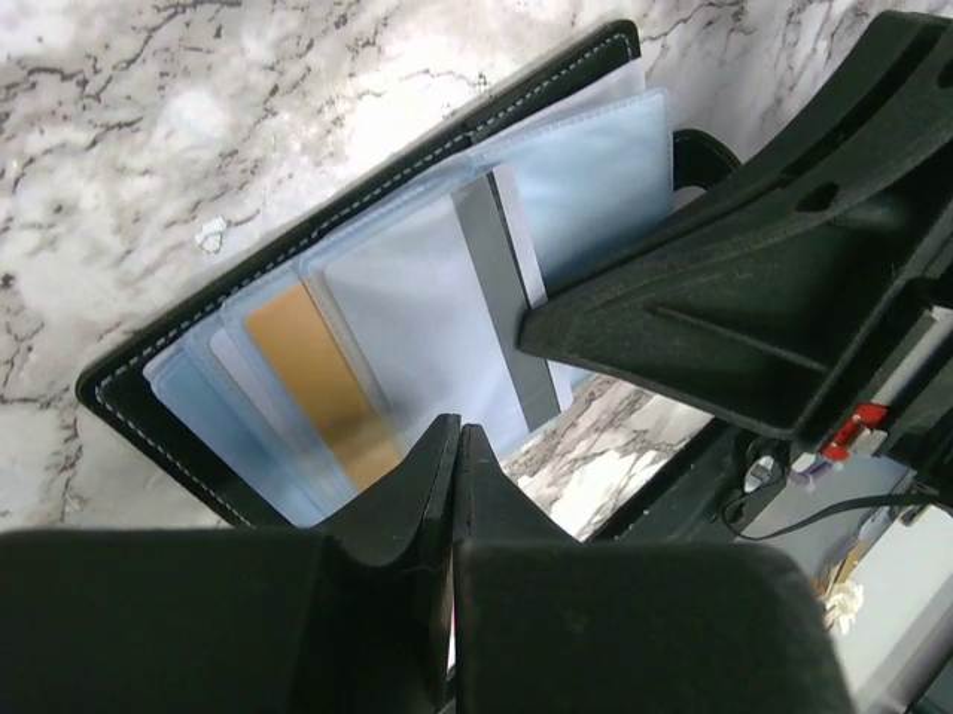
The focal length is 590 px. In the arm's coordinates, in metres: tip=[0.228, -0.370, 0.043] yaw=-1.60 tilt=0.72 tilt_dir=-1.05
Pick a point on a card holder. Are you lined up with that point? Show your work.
Card holder: at (113, 390)
Going straight down, the gripper lands at: (421, 408)
Gap right in the picture ≈ -0.067 m
Gap up in the picture ≈ 0.026 m
Picture right, in the arm's axes = (cos(yaw), sin(yaw)) = (cos(-1.60), sin(-1.60)) = (-0.029, -1.000)
Picture up, in the arm's axes = (-sin(yaw), cos(yaw)) = (1.000, -0.029)
Move = gap right · picture right + gap up · picture up = -0.067 · (-0.029, -1.000) + 0.026 · (1.000, -0.029) = (0.028, 0.066) m
Target = tip + move = (0.228, -0.370) + (0.028, 0.066) = (0.256, -0.304) m
Distance to move = √(0.028² + 0.066²) = 0.072 m
Lined up (within 0.02 m)? 0.072 ≥ 0.02, so no
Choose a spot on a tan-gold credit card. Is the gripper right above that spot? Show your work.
Tan-gold credit card: at (289, 330)
Going straight down, the gripper lands at: (421, 408)
Gap right in the picture ≈ -0.031 m
Gap up in the picture ≈ 0.032 m
Picture right, in the arm's axes = (cos(yaw), sin(yaw)) = (cos(-1.60), sin(-1.60)) = (-0.029, -1.000)
Picture up, in the arm's axes = (-sin(yaw), cos(yaw)) = (1.000, -0.029)
Move = gap right · picture right + gap up · picture up = -0.031 · (-0.029, -1.000) + 0.032 · (1.000, -0.029) = (0.033, 0.030) m
Target = tip + move = (0.228, -0.370) + (0.033, 0.030) = (0.261, -0.340) m
Distance to move = √(0.033² + 0.030²) = 0.045 m
Lined up (within 0.02 m)? 0.045 ≥ 0.02, so no
